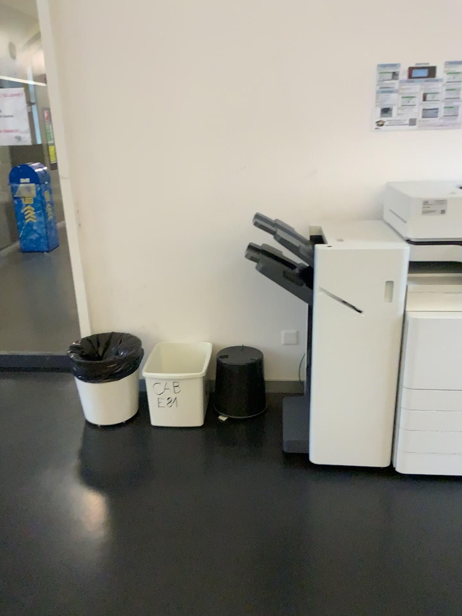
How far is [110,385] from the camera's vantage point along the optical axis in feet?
8.40

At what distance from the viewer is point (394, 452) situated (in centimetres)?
219

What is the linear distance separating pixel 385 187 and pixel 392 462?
1.21 meters

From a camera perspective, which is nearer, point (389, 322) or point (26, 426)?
point (389, 322)

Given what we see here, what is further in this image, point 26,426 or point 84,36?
point 26,426

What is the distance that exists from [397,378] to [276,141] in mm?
1253

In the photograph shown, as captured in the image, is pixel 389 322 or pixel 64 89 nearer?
pixel 389 322

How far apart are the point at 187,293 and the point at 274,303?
1.56 feet

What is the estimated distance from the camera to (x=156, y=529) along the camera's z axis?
1947 mm

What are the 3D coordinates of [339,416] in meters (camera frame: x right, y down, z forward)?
(0.46, 0.49, 2.17)

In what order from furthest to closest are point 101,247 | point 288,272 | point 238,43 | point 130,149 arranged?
point 101,247
point 130,149
point 238,43
point 288,272

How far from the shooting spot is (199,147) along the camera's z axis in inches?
100

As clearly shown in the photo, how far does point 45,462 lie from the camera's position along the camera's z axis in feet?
7.78

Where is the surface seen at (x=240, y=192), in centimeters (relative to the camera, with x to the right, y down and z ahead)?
(5, -55, 260)

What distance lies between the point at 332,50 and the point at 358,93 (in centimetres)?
23

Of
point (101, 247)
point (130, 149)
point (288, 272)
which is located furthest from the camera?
point (101, 247)

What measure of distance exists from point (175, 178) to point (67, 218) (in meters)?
0.61

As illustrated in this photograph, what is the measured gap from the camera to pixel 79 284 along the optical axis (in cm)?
282

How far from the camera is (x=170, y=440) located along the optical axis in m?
2.53

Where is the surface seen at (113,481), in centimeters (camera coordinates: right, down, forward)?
(-51, 78, 222)

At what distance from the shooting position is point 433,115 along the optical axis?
2.41 m

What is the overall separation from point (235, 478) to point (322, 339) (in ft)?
2.37

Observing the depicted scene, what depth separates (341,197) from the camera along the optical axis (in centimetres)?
257
